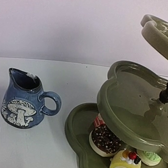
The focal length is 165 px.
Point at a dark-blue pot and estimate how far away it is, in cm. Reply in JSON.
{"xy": [23, 105], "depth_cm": 28.9}
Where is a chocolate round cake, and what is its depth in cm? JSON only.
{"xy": [105, 141], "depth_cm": 31.6}
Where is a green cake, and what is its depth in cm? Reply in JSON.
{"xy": [151, 157], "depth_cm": 31.0}
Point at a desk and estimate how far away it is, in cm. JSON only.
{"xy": [37, 166], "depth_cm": 27.2}
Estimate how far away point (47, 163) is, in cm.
28.1
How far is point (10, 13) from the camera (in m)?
0.400
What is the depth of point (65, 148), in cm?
31.5
